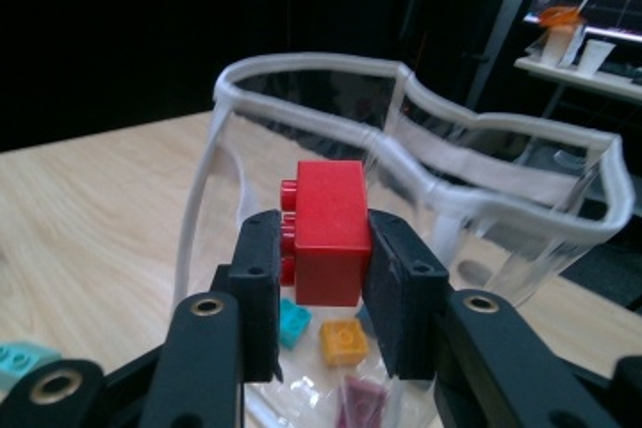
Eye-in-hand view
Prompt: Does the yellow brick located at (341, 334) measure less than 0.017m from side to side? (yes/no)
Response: no

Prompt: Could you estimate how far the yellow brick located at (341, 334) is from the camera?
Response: 31.8cm

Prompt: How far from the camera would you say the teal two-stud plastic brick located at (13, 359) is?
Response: 25.2cm

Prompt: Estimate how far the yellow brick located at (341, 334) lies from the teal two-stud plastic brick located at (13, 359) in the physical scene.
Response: 23.3cm

